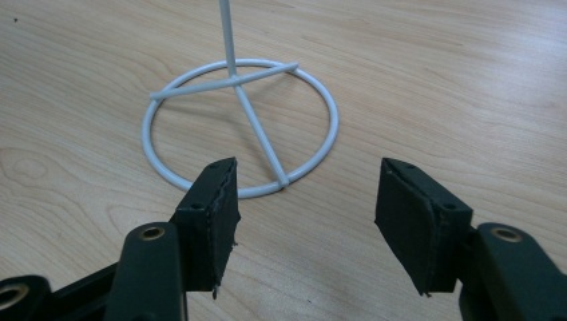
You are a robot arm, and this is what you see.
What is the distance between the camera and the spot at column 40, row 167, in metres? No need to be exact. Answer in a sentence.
From the viewpoint of this photo, the spot at column 40, row 167 is 0.18m away.
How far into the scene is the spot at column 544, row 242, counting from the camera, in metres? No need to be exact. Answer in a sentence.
From the lens, the spot at column 544, row 242 is about 0.15m away.
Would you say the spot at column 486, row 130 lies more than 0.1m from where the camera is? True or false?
true
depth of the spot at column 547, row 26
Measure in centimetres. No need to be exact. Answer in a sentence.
The distance between the lens and the spot at column 547, row 26 is 30cm.
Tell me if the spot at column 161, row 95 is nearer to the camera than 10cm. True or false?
false
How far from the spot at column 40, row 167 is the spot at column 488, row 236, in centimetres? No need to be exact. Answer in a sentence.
As the crow flies, the spot at column 488, row 236 to the spot at column 40, row 167 is 23cm.
